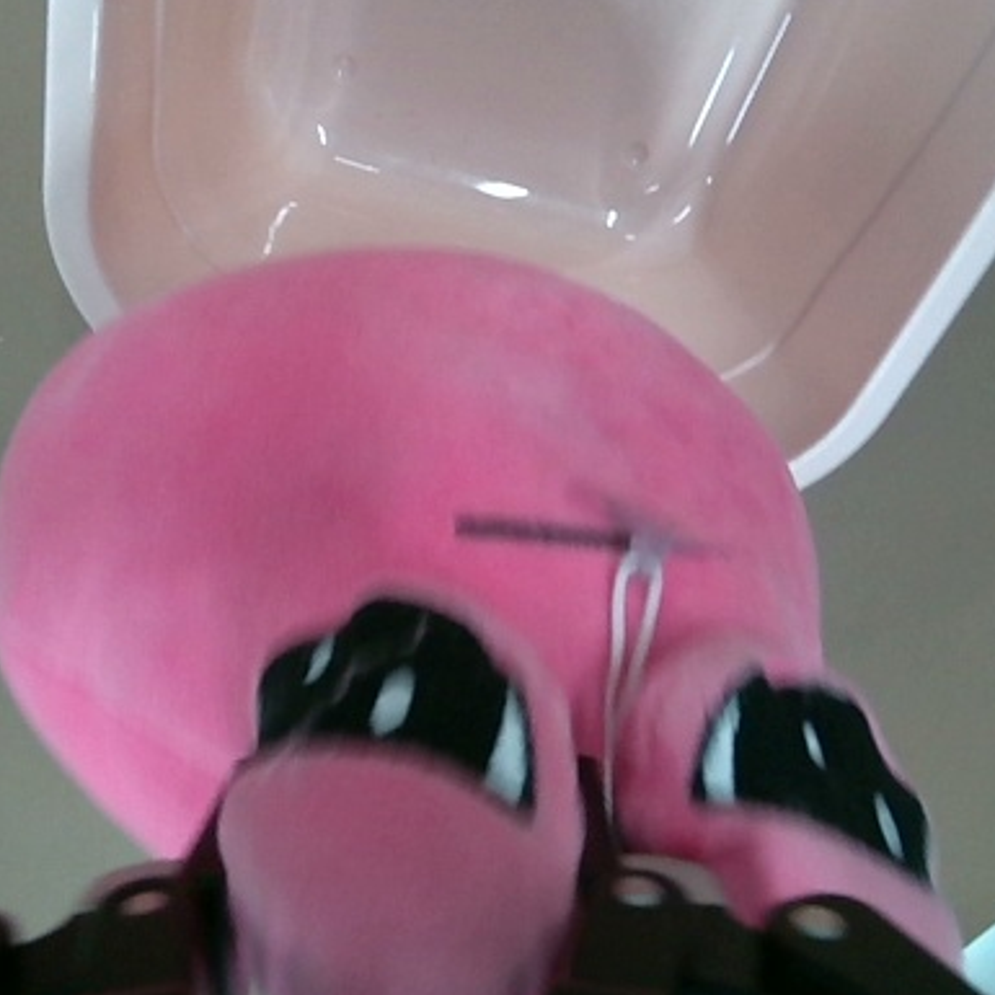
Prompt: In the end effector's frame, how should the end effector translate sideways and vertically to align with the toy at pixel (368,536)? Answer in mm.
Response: 9 mm to the left / 42 mm up

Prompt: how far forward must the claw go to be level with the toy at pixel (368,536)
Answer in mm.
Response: ~17 mm

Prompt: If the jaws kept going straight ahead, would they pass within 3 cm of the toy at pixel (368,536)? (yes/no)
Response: no

